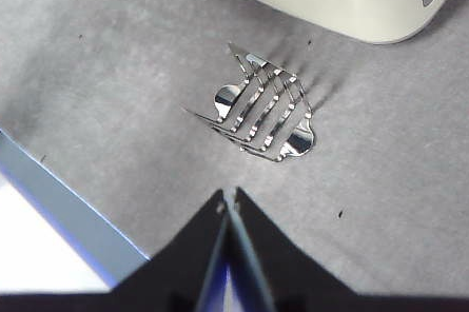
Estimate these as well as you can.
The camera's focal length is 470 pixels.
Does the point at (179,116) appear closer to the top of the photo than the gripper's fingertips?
yes
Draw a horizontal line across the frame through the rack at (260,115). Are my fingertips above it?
no
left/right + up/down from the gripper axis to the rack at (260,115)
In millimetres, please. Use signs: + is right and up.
[29, -96]
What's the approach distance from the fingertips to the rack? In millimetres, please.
311
